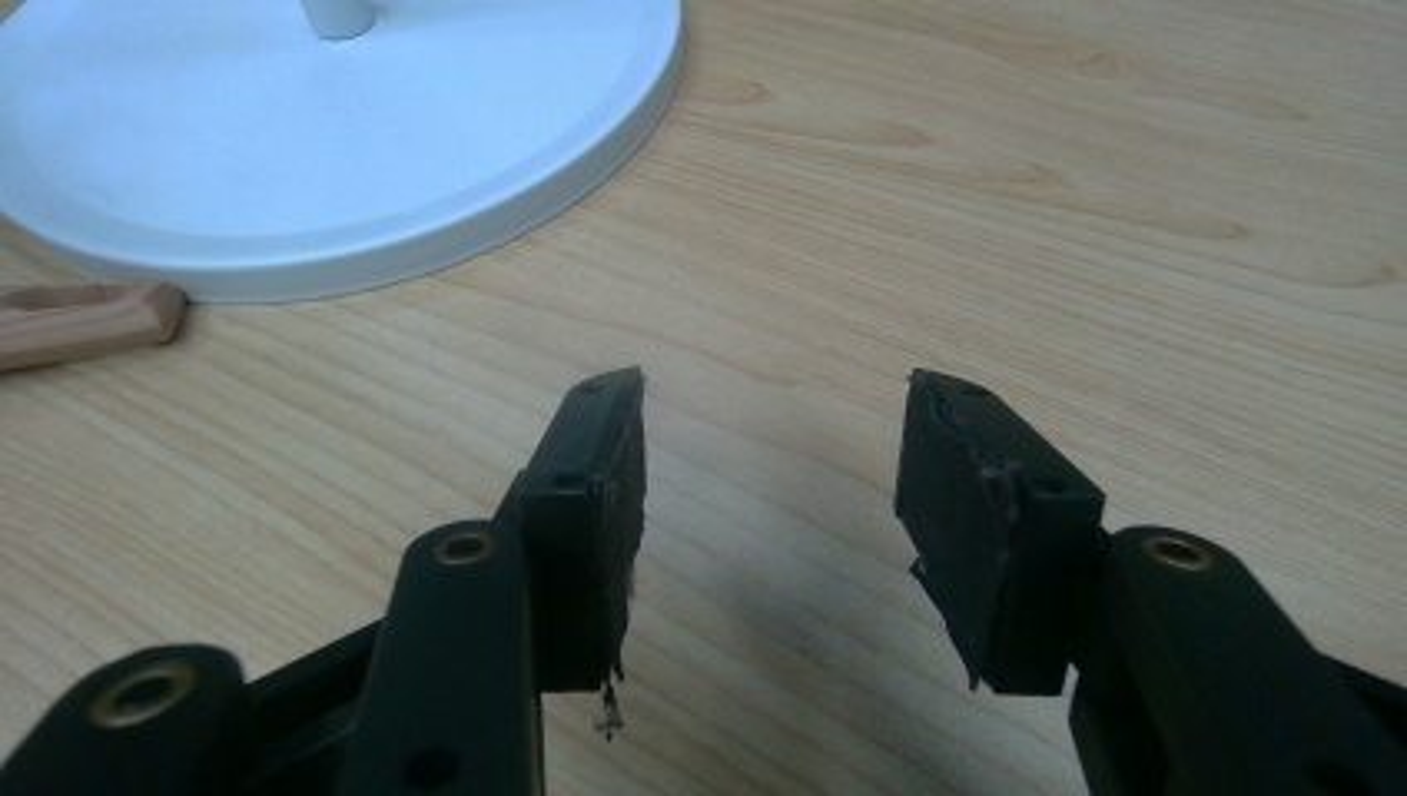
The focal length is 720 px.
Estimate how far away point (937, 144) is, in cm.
20.5
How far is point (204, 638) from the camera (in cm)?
13.3
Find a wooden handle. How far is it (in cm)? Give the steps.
Position in the image: (81, 323)
Edge pixels: (89, 287), (94, 353)
Size in pixels = √((94 - 89)² + (353 - 287)²) = 66 px
Real size ≈ 1.5 cm
Distance from the camera = focal length × real size / size in pixels = 720 × 1.5 / 66 = 16.4 cm
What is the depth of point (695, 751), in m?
0.122
